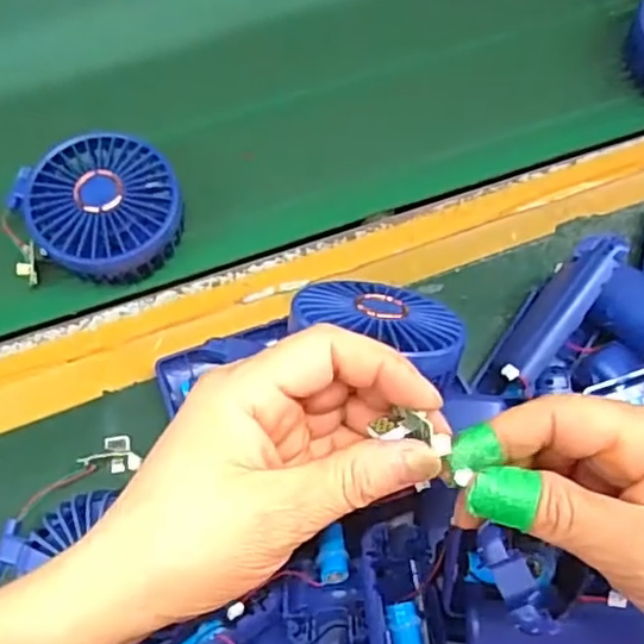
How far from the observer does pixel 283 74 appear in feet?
1.702

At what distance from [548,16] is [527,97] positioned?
71 millimetres

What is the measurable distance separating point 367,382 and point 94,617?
0.117 meters

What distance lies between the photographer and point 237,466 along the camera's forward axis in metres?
0.229

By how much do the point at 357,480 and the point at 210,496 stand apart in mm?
48

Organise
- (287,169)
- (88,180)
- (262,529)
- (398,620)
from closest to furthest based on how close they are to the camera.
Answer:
1. (262,529)
2. (398,620)
3. (88,180)
4. (287,169)

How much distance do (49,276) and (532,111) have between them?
334 mm

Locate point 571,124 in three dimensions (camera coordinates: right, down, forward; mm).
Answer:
(169, -132, 496)

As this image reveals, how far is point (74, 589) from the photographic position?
8.87 inches

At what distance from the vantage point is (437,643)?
32.4 centimetres

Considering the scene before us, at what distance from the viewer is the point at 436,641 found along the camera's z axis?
1.065 feet

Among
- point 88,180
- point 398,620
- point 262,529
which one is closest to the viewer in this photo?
point 262,529

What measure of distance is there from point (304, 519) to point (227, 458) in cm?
3.1

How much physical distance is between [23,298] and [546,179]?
0.334 meters

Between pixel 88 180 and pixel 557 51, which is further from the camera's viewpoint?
pixel 557 51

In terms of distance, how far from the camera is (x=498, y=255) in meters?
0.451

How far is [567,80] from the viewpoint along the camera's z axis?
51.4 centimetres

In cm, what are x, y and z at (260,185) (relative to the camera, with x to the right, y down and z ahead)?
(-4.0, -8.8, 48.5)

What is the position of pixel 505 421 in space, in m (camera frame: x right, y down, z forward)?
(0.064, 0.035, 0.247)

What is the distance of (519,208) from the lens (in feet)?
1.512

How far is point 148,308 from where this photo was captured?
17.34 inches

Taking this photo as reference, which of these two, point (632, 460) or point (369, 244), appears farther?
point (369, 244)
